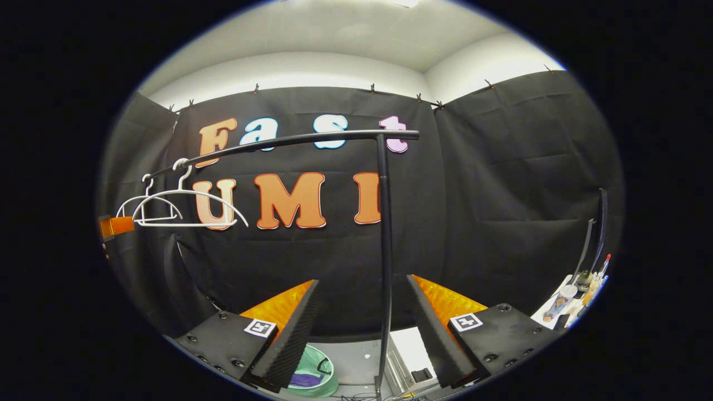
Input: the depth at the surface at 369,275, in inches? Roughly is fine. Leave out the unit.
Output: 38
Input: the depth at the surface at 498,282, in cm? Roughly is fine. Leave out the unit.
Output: 67
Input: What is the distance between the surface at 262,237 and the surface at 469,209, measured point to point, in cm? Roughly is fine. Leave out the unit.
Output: 121
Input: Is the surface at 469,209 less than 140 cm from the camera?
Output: yep
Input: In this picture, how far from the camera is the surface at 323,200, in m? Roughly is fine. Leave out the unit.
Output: 0.91
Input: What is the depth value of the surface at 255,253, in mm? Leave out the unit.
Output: 828
